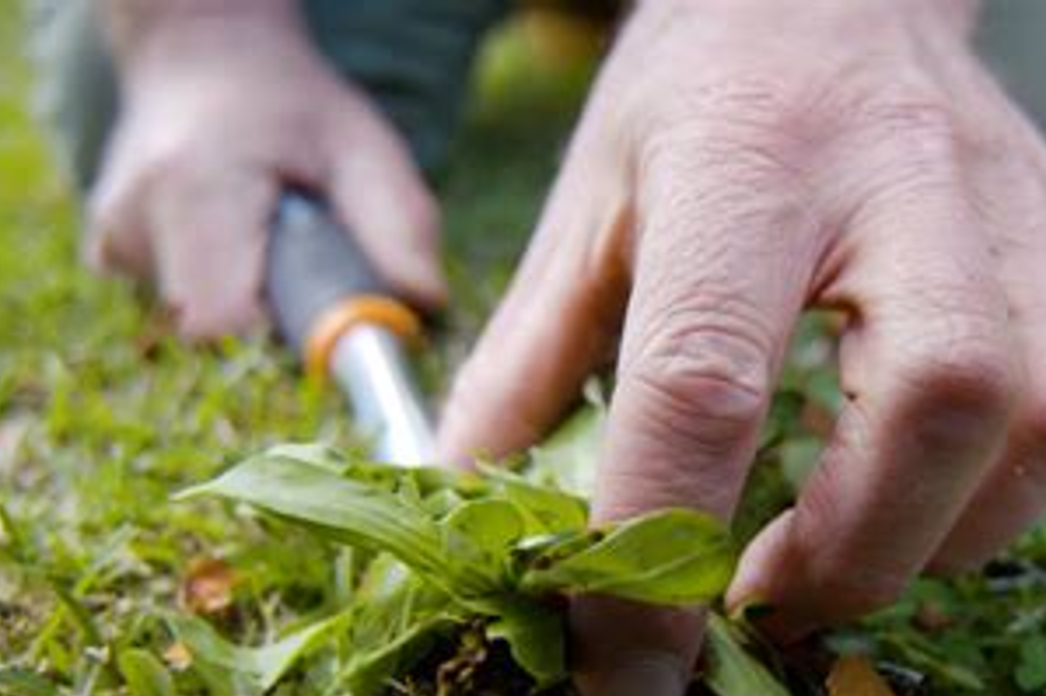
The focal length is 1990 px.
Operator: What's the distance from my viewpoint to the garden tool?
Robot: ~58.6cm.
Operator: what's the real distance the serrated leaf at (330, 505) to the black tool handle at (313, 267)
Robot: ~25.5cm.
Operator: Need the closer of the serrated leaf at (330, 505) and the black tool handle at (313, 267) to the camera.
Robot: The serrated leaf.
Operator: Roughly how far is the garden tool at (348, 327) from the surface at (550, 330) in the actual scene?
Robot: ~15.0cm.
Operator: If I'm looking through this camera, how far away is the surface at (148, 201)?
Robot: ~65.2cm.
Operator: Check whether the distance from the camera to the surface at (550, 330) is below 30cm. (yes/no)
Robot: No.
